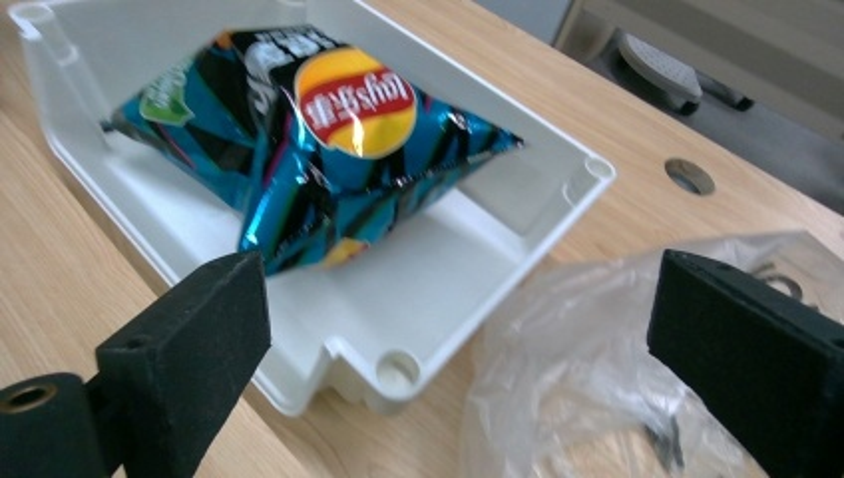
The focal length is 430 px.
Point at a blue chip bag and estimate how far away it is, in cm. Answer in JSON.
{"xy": [317, 128], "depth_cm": 18.4}
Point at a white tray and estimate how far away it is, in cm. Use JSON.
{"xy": [419, 307], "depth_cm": 25.9}
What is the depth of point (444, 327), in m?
0.26
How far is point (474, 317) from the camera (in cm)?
17.2
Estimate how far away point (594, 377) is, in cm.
24.5
